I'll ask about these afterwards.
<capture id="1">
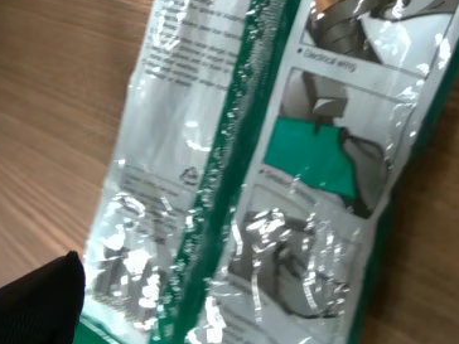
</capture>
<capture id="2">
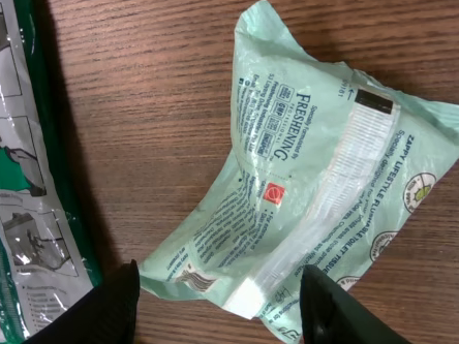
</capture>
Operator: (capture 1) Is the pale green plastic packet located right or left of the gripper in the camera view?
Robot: right
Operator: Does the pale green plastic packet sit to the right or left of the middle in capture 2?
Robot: right
